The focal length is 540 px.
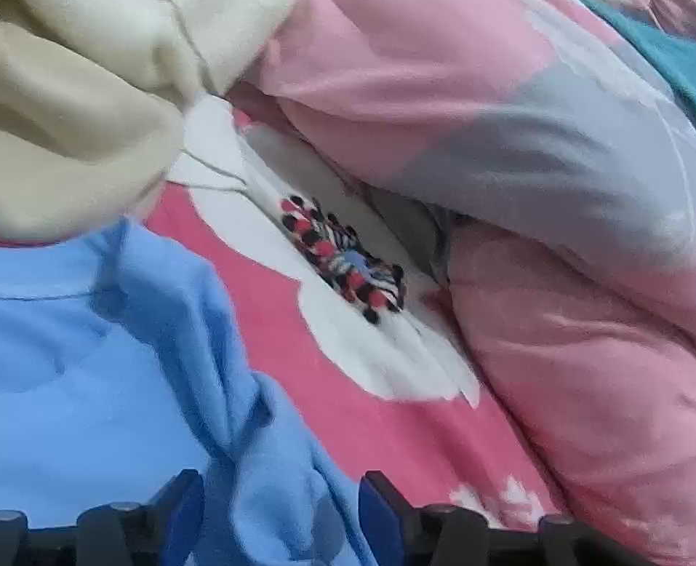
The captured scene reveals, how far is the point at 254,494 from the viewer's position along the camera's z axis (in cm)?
14.4

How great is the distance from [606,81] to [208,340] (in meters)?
0.275

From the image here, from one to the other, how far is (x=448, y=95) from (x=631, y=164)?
112 millimetres

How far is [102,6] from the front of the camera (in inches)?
7.50

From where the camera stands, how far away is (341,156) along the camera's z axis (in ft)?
1.131

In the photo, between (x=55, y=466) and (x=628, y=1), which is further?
(x=628, y=1)

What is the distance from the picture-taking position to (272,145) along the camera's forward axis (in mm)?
345

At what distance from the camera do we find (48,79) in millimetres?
172

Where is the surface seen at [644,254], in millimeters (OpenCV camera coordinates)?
(178, -22, 288)

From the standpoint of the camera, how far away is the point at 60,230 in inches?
6.77

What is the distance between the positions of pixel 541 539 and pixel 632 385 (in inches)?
10.32

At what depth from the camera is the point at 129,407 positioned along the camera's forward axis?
151mm

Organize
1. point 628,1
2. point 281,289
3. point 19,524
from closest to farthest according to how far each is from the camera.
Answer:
point 19,524 → point 281,289 → point 628,1

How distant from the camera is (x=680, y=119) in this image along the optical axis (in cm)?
30.0

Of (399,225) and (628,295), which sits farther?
(399,225)

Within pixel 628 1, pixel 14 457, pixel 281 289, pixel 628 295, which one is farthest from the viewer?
pixel 628 1

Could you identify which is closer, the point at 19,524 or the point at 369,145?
the point at 19,524

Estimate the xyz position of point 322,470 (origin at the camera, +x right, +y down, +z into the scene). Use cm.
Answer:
(-0.8, 6.1, 16.9)

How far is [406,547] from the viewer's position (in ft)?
0.317

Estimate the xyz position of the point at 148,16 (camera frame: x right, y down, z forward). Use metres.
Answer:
(-0.087, -0.125, 0.214)

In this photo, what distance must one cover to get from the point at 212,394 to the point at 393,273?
0.199 metres

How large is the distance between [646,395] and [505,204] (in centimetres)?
15.0

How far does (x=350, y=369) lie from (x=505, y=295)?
14.7 cm
